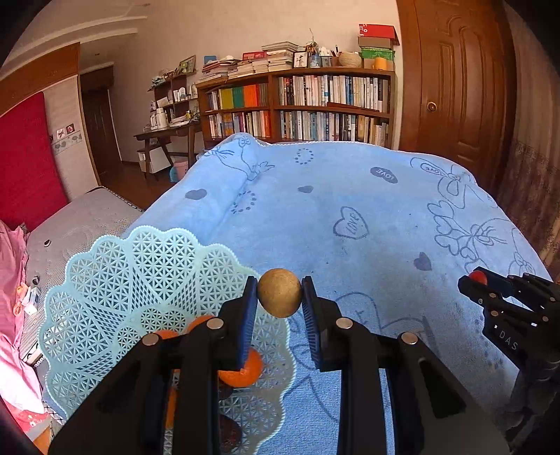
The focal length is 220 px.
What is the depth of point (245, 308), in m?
0.090
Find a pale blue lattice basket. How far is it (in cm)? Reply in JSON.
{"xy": [116, 280], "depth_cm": 16.2}
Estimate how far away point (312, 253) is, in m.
0.275
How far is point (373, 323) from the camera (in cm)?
18.9
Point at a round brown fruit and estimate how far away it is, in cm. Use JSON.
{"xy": [279, 296], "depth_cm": 10.8}
